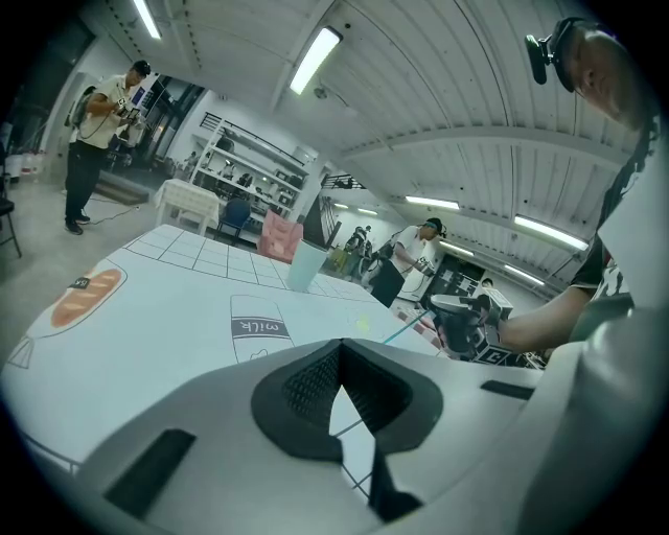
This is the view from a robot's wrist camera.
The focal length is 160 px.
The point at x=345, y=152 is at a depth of 329 centimetres.
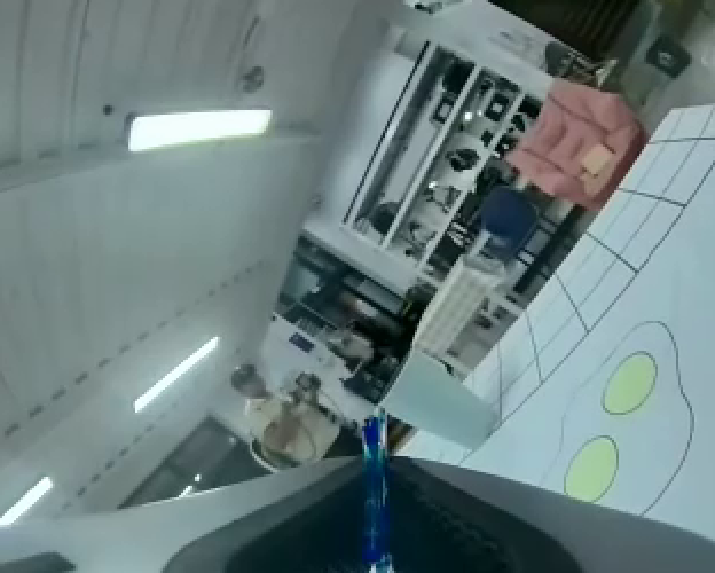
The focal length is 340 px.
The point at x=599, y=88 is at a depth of 233 centimetres.
